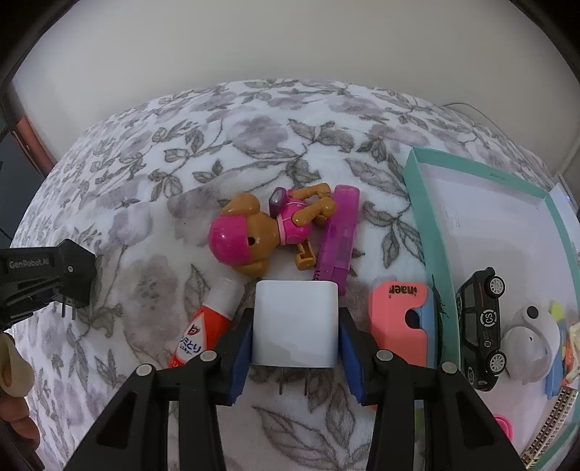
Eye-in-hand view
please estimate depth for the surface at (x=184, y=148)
About 8.3 in from the camera.
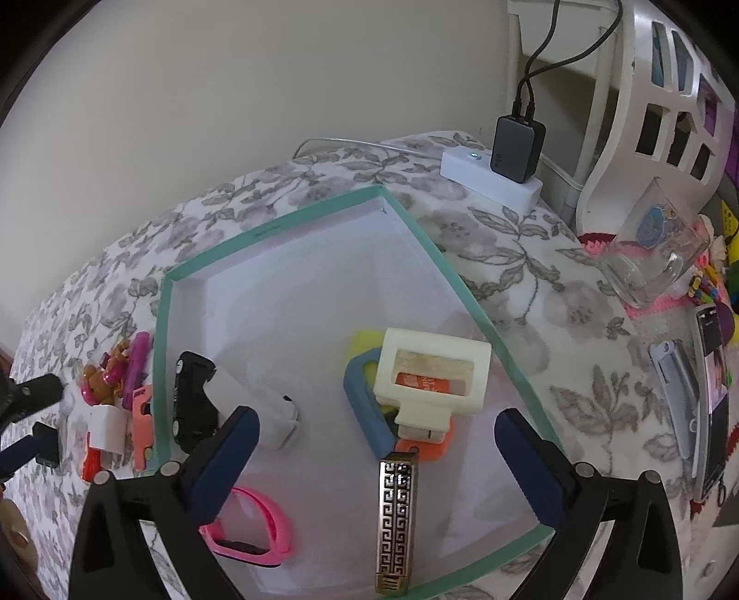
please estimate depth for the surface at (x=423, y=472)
About 5.7 in from the camera.
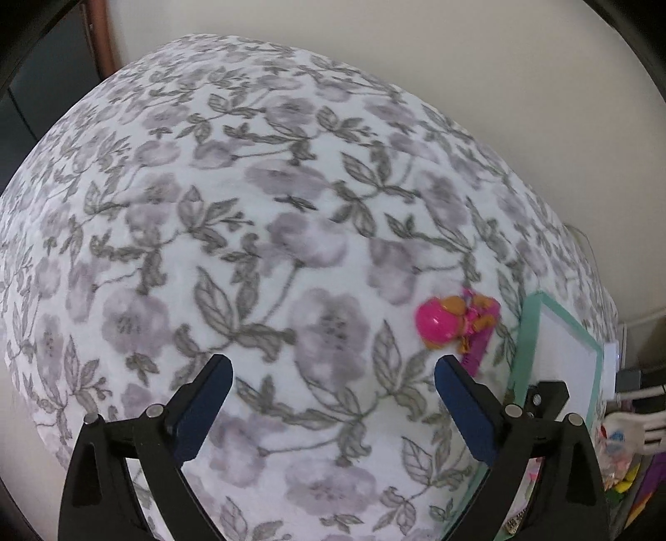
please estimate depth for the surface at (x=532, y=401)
About 6.7 in from the camera.
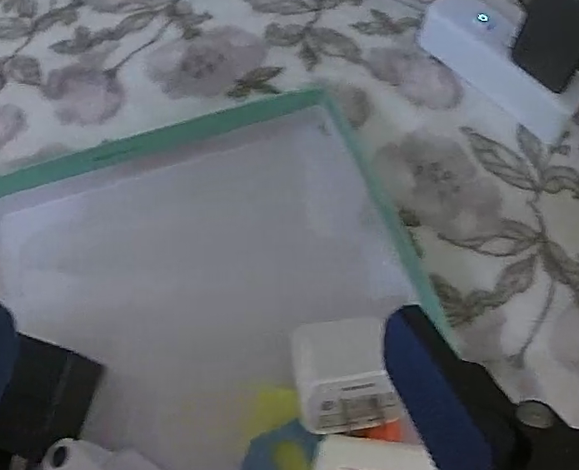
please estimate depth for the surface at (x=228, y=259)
About 9.8 in from the camera.
